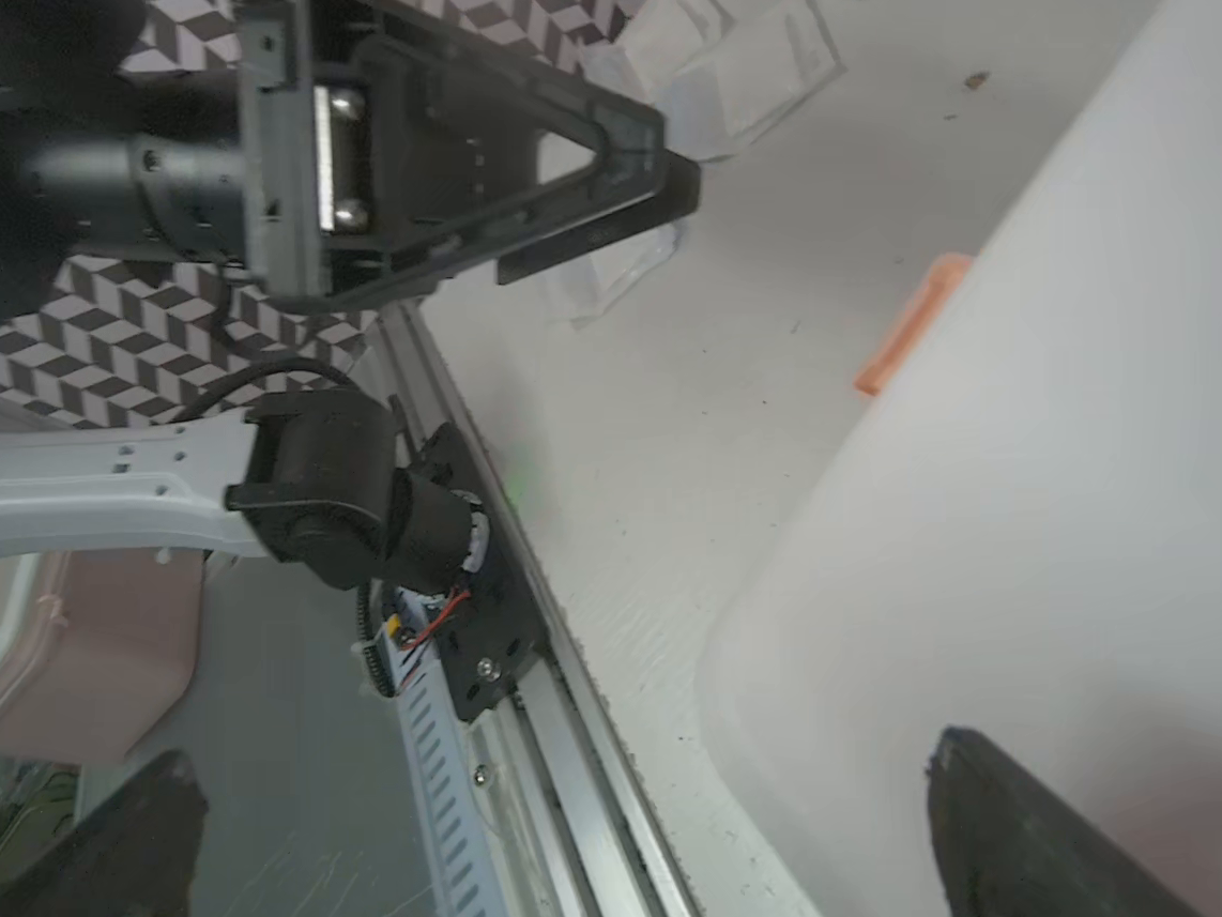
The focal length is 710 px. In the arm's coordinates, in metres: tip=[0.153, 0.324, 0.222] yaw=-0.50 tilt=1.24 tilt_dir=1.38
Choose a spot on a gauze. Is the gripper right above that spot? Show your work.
Gauze: pixel (763, 66)
Spot straight below the gripper: (968, 893)
Error right in the image ≈ 0.026 m, ignoring height (the point only appears left of the landing spot because of the viewpoint)
Error up in the image ≈ 0.393 m
Image right, in the arm's axes = (cos(yaw), sin(yaw)) = (cos(-0.50), sin(-0.50)) = (0.878, -0.479)
Image up, in the arm's axes = (-sin(yaw), cos(yaw)) = (0.479, 0.878)
Move = error right × image right + error up × image up = 0.026 × (0.878, -0.479) + 0.393 × (0.479, 0.878) = (0.211, 0.333) m
New position = tip + move = (0.153, 0.324) + (0.211, 0.333) = (0.364, 0.657) m
Distance to move = √(0.211² + 0.333²) = 0.394 m
Lined up (within 0.02 m)? 0.394 ≥ 0.02, so no
